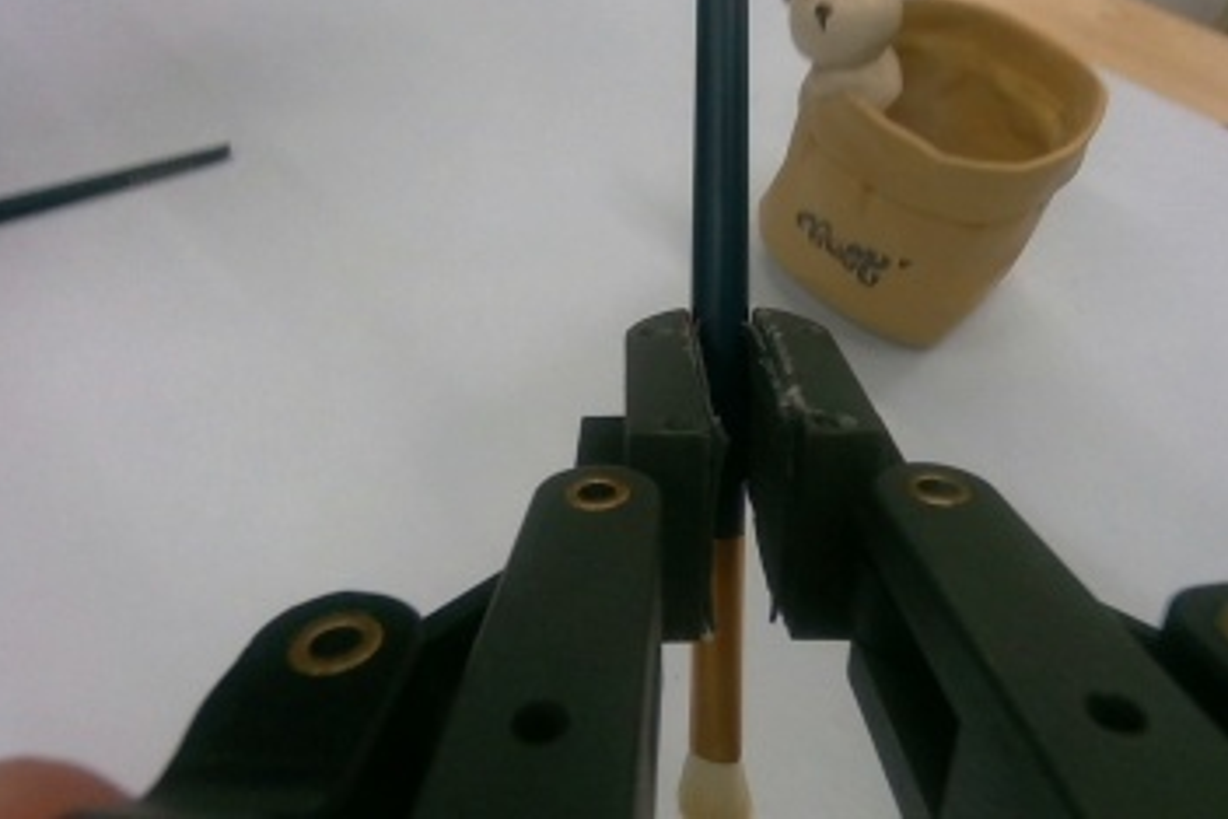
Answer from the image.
Can I get the width of the smooth tan pot? About 0.066 m.
